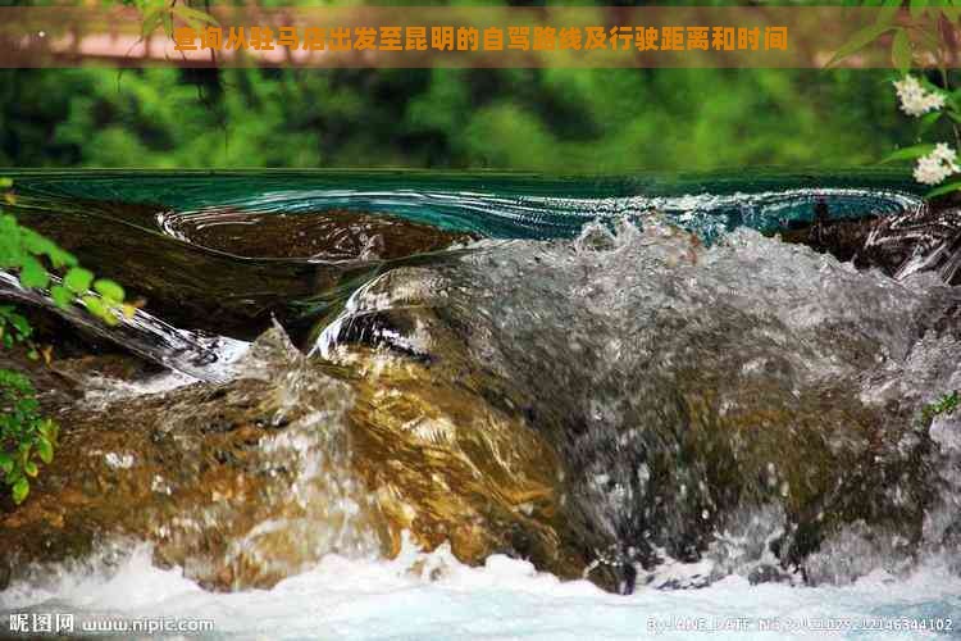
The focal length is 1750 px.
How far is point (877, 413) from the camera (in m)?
1.986
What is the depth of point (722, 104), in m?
3.220
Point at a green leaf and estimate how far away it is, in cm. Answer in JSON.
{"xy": [860, 41], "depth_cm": 161.7}
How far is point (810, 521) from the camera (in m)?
1.898
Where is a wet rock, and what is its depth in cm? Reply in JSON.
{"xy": [309, 233], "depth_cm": 271.2}
